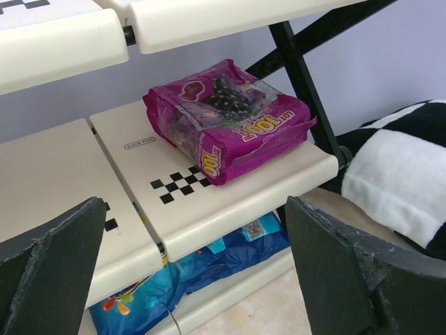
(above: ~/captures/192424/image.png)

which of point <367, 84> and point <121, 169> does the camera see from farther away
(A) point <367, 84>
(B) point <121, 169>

(A) point <367, 84>

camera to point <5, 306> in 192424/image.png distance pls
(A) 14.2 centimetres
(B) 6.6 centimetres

(B) 6.6 centimetres

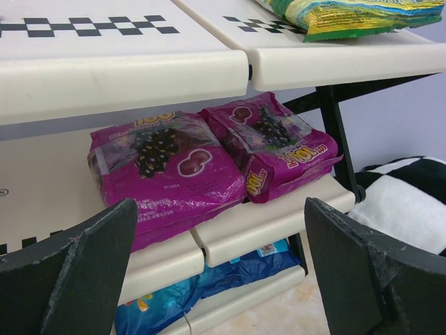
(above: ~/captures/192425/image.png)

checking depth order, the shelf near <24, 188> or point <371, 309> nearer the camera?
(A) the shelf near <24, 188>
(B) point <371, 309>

(B) point <371, 309>

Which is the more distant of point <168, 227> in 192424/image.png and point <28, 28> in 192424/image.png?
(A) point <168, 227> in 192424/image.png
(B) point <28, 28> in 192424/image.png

(A) point <168, 227> in 192424/image.png

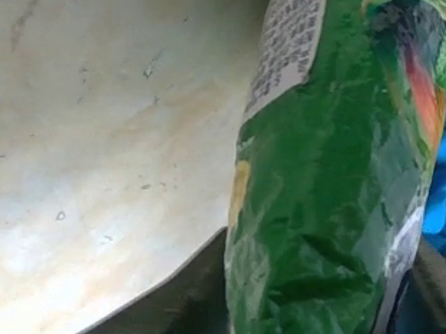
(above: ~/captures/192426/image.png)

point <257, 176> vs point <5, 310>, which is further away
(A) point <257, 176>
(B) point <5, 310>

(B) point <5, 310>

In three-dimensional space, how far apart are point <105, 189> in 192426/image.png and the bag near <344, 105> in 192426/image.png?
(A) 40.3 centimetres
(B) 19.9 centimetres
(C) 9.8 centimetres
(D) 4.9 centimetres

(C) 9.8 centimetres

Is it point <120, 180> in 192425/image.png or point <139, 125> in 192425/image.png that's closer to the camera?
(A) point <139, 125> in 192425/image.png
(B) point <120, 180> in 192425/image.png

(B) point <120, 180> in 192425/image.png

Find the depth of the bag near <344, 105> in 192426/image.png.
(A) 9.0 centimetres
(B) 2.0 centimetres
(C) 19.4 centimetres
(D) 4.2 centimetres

(A) 9.0 centimetres

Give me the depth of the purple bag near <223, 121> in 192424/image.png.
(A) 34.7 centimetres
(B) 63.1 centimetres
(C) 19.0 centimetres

(A) 34.7 centimetres

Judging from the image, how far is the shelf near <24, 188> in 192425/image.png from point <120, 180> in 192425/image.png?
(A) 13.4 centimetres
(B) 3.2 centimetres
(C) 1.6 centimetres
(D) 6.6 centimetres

(A) 13.4 centimetres

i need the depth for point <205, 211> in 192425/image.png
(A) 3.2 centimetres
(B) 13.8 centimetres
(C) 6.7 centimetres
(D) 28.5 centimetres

(D) 28.5 centimetres

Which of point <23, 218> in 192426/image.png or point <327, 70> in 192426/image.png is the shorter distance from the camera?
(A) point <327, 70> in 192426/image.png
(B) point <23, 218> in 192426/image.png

(A) point <327, 70> in 192426/image.png

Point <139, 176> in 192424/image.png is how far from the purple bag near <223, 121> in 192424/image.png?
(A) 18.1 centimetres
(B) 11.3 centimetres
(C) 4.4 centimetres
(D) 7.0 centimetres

(B) 11.3 centimetres

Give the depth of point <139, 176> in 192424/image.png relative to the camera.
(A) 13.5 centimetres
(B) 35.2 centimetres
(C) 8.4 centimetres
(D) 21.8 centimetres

(B) 35.2 centimetres

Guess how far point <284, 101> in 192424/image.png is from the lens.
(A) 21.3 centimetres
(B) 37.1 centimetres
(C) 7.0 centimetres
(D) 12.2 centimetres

(B) 37.1 centimetres

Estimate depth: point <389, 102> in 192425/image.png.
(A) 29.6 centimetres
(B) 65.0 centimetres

(B) 65.0 centimetres

